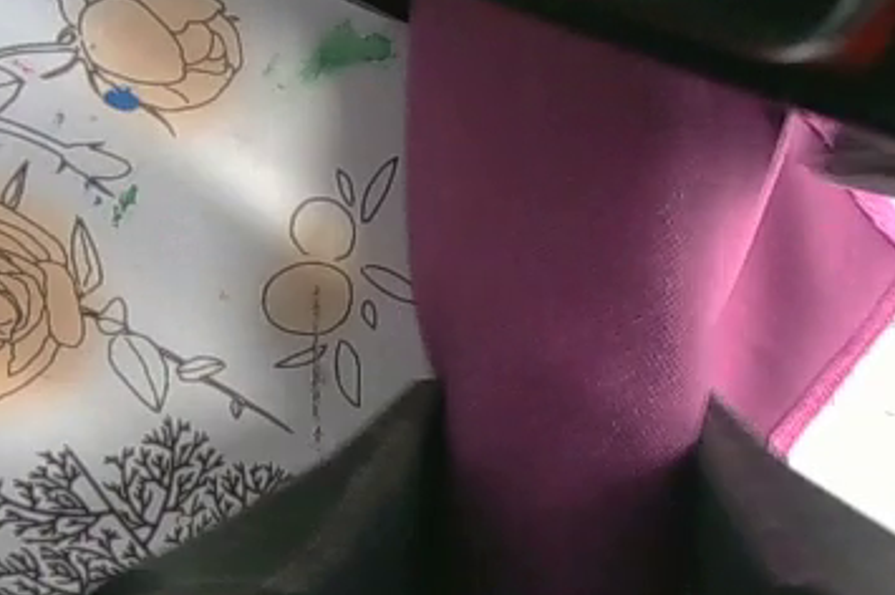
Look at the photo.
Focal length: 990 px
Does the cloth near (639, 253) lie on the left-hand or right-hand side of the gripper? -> Right
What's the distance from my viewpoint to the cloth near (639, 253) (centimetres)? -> 11.6 cm
